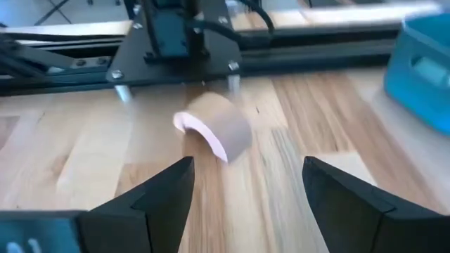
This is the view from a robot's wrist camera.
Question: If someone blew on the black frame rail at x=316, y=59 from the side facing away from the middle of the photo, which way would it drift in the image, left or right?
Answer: Left.

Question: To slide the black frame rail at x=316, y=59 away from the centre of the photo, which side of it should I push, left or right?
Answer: Left.

